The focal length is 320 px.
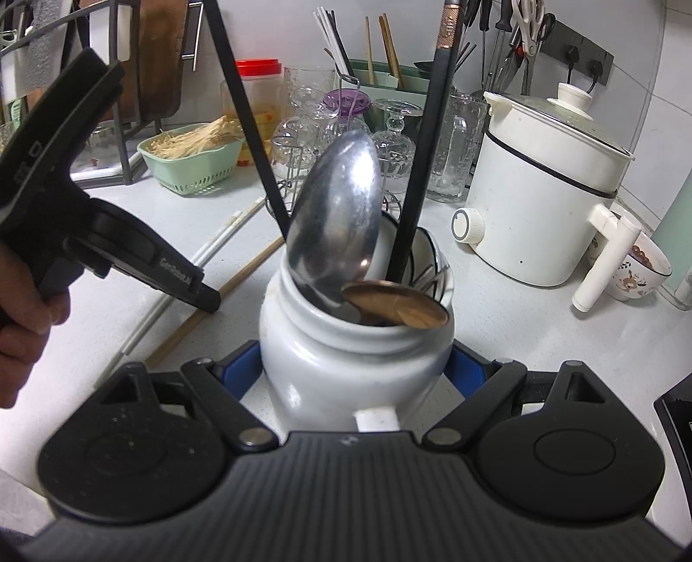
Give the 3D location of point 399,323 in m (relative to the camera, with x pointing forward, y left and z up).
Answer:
(0.089, -0.014, -0.016)

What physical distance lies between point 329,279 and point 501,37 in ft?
1.70

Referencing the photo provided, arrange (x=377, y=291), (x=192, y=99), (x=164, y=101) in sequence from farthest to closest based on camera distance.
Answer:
(x=192, y=99)
(x=164, y=101)
(x=377, y=291)

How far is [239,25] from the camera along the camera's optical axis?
0.40 m

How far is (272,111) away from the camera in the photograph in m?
0.44

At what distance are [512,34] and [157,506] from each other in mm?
579

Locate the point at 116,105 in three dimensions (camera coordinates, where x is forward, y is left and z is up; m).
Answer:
(0.311, 0.320, 0.220)

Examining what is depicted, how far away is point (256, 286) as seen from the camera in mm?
271

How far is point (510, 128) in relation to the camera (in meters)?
0.26

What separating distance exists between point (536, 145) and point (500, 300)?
6.06 inches

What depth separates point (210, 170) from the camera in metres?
0.37

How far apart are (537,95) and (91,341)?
787 mm

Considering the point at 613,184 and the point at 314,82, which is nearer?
the point at 613,184

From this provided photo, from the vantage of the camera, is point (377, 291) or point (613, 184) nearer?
point (377, 291)

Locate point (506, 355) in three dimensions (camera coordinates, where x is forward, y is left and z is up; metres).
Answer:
(0.241, -0.132, -0.076)

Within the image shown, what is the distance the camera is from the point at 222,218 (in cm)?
34.5

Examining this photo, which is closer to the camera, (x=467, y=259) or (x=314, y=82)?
(x=467, y=259)

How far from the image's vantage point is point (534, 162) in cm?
24.5

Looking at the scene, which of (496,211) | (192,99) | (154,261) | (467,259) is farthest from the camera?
(192,99)

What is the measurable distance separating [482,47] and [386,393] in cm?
56.4

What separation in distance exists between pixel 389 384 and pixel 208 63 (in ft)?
1.88

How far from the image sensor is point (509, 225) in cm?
29.3

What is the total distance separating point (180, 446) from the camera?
47 mm
